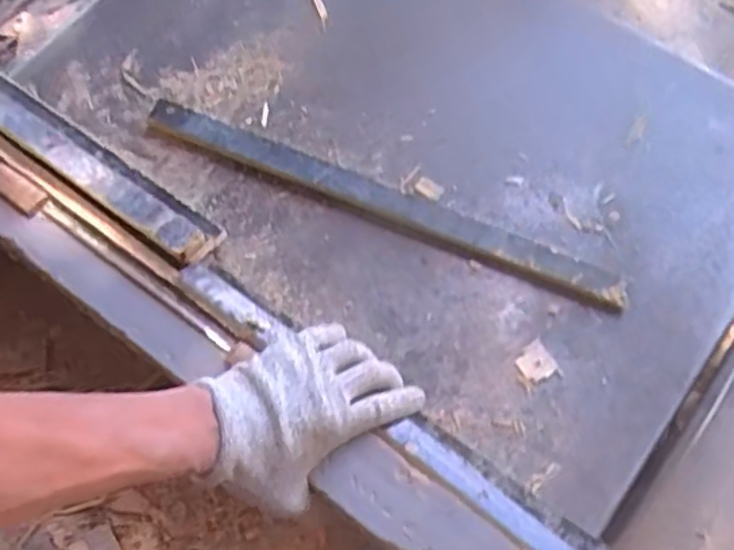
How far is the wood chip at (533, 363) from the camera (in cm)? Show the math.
Edge pixels: (525, 346), (549, 378)
Real span ≈ 3.4 cm
Span in the image = √((549 - 525)² + (378 - 346)²) = 40 px
Focal length ≈ 790 px
Distance from the camera = focal length × real span / span in the image = 790 × 3.4 / 40 = 67.2 cm
